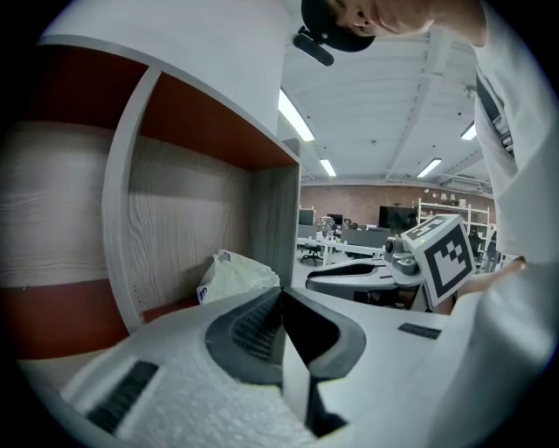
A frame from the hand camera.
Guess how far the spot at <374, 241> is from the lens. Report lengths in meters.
About 1.78 meters.
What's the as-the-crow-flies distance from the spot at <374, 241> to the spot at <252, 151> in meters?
About 2.22 meters.
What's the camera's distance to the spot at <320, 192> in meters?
About 4.48 meters.
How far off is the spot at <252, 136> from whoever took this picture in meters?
About 0.16 meters.
